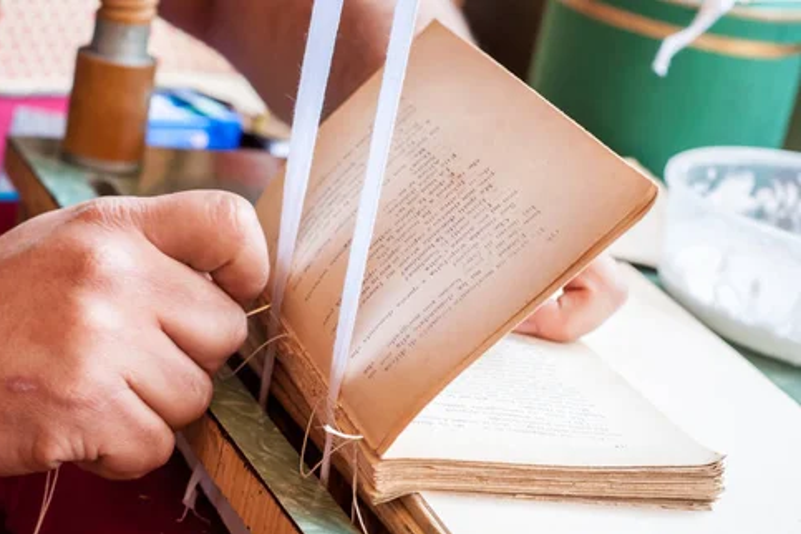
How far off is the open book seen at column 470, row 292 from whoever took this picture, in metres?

0.703 m

